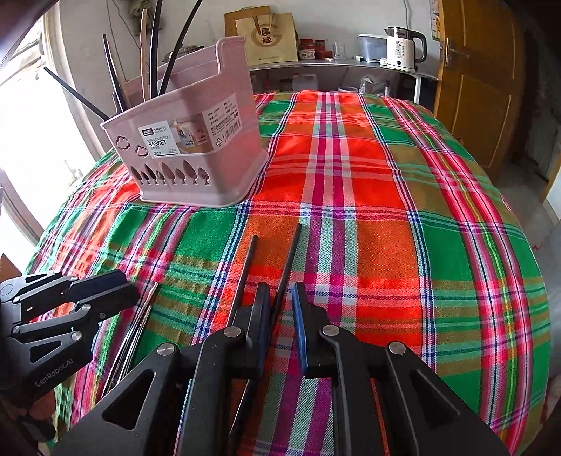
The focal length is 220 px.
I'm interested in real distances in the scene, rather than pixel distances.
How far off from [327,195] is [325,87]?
1374mm

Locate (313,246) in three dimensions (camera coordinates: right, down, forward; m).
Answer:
(0.024, 0.007, 0.144)

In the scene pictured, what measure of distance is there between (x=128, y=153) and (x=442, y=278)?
0.952ft

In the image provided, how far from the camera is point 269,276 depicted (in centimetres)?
13.6

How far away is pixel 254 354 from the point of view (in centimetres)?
6.9

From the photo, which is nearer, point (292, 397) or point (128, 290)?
point (292, 397)

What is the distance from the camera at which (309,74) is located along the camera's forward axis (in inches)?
41.15

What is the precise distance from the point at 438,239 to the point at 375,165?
0.328 feet

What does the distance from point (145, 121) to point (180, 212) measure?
92 mm

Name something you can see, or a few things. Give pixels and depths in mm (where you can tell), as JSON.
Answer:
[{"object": "paper bag", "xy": [270, 35]}, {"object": "wooden door", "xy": [484, 81]}, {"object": "white kettle", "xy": [403, 49]}, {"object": "plaid cloth", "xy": [386, 210], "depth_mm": 154}]

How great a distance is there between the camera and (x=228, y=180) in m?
0.17

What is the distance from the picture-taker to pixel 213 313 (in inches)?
4.93

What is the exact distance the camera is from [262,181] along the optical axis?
196 millimetres

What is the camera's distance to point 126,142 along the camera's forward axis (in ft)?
0.51

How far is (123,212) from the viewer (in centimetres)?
20.6

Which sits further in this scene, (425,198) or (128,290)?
(425,198)

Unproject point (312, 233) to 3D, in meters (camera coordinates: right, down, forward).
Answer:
(0.024, -0.001, 0.151)

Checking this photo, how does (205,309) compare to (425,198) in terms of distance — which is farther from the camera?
(425,198)
